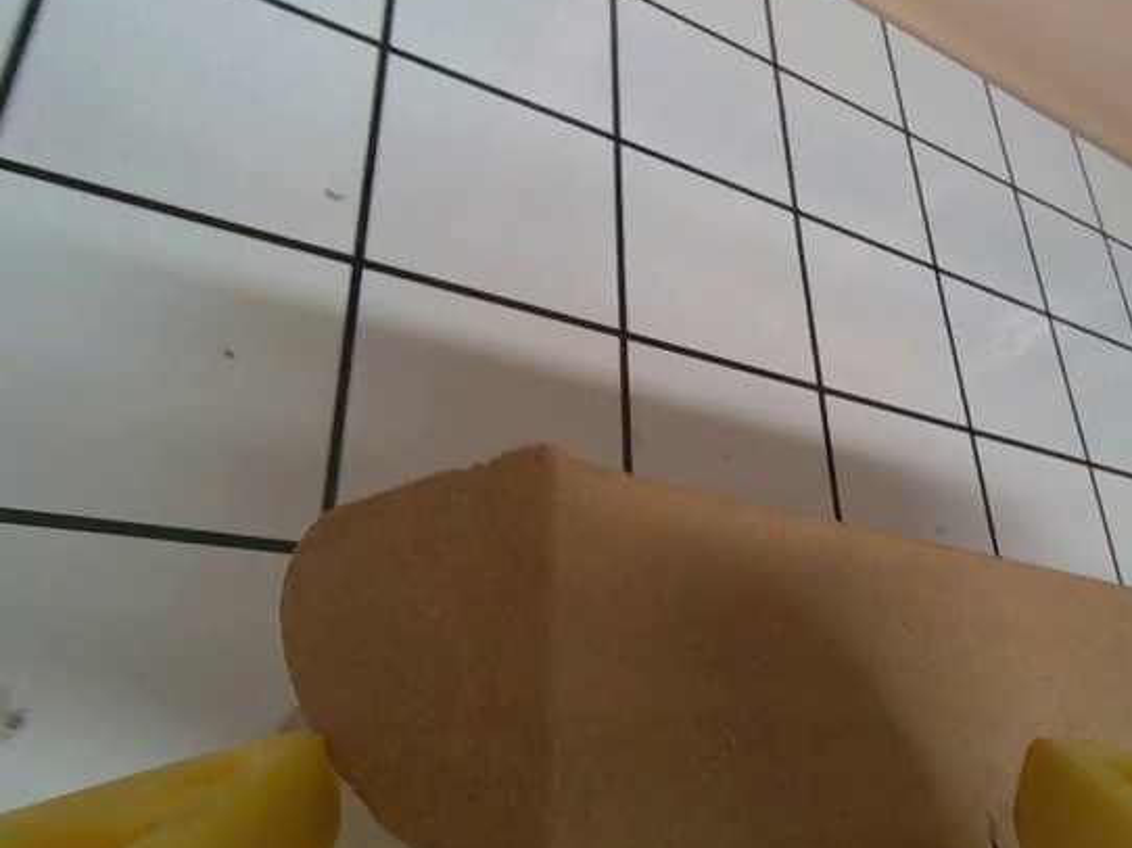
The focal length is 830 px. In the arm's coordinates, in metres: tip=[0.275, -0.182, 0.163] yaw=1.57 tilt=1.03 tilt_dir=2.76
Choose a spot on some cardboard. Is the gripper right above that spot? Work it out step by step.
Cardboard: pixel (615, 692)
Spot straight below the gripper: (676, 777)
Error right in the image ≈ -0.011 m
Error up in the image ≈ 0.008 m
Image right, in the arm's axes = (cos(yaw), sin(yaw)) = (cos(1.57), sin(1.57)) = (0.001, 1.000)
Image up, in the arm's axes = (-sin(yaw), cos(yaw)) = (-1.000, 0.001)
Move = error right · image right + error up · image up = -0.011 · (0.001, 1.000) + 0.008 · (-1.000, 0.001) = (-0.008, -0.011) m
New position = tip + move = (0.275, -0.182) + (-0.008, -0.011) = (0.267, -0.193) m
Length of the move = √((-0.008)² + (-0.011)²) = 0.014 m
Lined up (within 0.02 m)? 0.014 < 0.02, so yes
